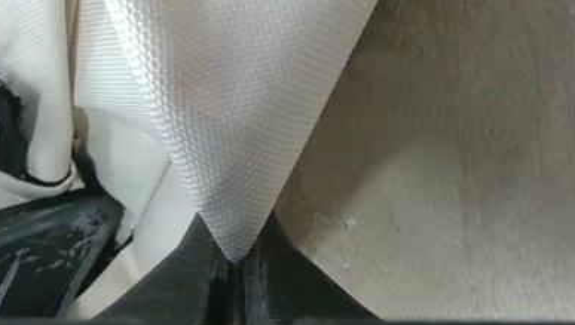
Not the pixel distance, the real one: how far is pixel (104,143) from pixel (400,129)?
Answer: 3 in or so.
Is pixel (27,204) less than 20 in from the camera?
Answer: Yes
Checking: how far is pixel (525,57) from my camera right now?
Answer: Approximately 5 in.
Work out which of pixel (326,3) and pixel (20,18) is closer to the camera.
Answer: Pixel (326,3), by the look of it.
